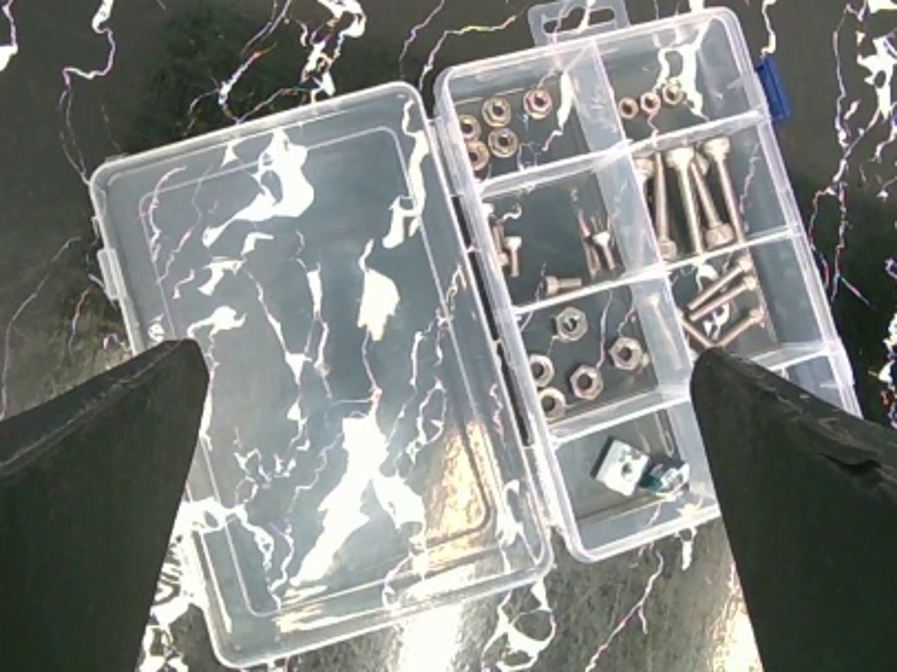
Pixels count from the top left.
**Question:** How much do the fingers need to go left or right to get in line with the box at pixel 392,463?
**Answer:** Left 27 millimeters

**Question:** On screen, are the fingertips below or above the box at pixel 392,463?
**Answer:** Above

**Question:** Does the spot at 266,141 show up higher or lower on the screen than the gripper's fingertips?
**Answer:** Higher

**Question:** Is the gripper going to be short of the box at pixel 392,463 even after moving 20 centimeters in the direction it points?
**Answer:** No

